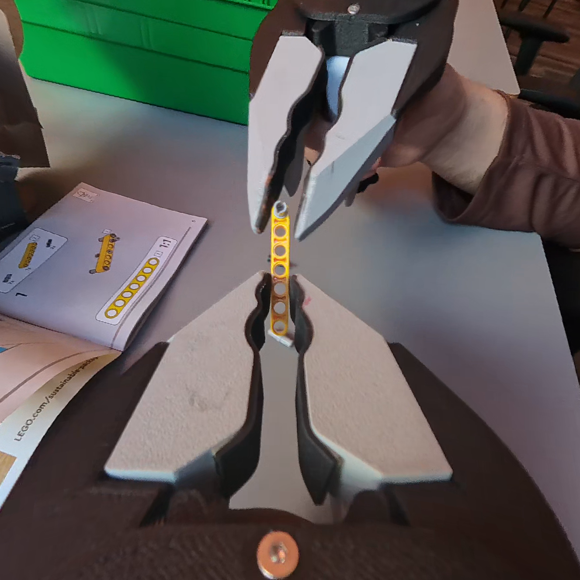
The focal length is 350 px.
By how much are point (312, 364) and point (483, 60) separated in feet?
2.191

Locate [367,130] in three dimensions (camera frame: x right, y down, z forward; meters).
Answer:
(0.031, -0.065, 0.150)

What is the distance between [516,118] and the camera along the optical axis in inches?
11.06

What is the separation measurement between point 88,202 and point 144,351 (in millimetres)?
133

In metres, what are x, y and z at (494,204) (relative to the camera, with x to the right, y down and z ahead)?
(0.169, -0.069, 0.303)

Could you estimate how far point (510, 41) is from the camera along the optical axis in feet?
9.315

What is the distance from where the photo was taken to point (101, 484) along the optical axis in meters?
0.060

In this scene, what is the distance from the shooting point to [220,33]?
30.5 centimetres

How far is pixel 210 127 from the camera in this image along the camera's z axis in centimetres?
35.8

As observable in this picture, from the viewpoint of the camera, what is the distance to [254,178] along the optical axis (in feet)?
0.512

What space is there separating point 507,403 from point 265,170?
0.632 feet

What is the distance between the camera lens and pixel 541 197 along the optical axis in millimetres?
298

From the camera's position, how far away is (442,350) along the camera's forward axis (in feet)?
0.747

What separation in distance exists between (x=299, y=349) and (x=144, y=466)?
0.057m

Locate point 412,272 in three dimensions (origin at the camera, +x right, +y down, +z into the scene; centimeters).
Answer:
(9.2, -1.1, 27.0)

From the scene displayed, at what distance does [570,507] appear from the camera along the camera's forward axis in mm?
177

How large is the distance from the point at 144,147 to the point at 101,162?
40mm
